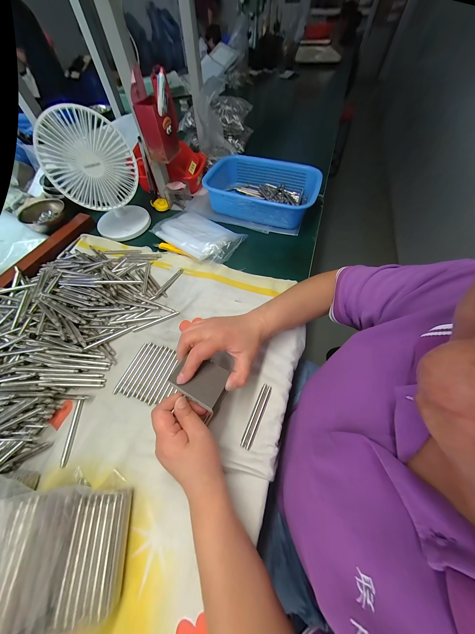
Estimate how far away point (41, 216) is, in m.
0.526
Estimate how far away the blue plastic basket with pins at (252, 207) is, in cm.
55.0
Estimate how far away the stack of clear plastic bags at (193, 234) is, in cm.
50.2
